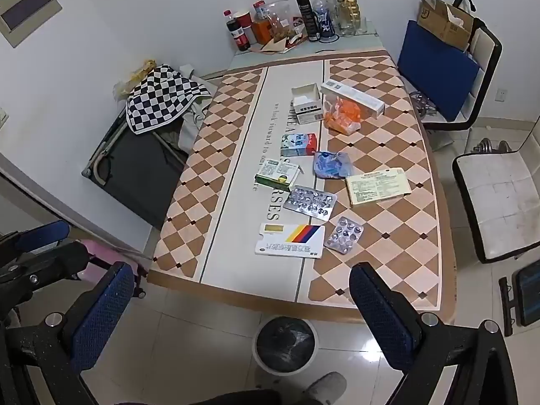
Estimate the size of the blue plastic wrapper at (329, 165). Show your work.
Actual size ~ 9.3 cm
Opposite edges: (313, 165), (352, 165)
Apparent size = 352 - 313 = 39 px
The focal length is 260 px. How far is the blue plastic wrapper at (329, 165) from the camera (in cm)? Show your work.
Depth = focal length * actual size / apparent size = 260 * 9.3 / 39 = 62.0 cm
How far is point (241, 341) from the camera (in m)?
1.110
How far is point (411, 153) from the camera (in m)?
0.517
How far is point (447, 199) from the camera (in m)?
1.052
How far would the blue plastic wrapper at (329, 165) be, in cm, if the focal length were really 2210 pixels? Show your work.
Depth = focal length * actual size / apparent size = 2210 * 9.3 / 39 = 527.0 cm
